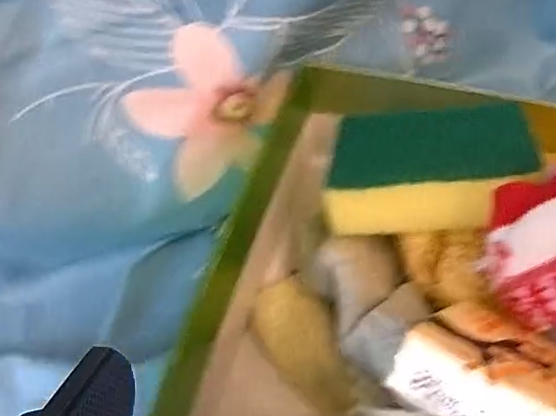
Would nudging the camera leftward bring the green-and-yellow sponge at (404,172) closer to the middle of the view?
No
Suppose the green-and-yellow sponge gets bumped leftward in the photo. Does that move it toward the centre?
Yes
